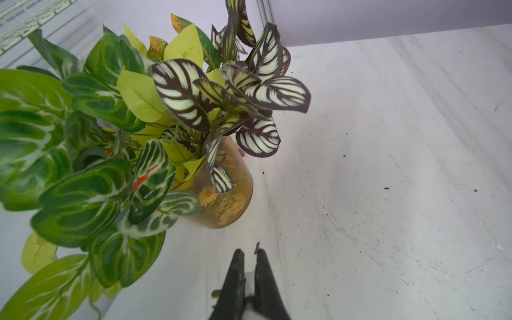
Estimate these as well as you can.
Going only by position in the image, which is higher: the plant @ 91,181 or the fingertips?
The plant @ 91,181.

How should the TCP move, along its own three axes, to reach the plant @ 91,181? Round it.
9 cm left; 3 cm up; 2 cm forward.

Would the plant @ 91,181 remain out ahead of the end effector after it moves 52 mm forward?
No.

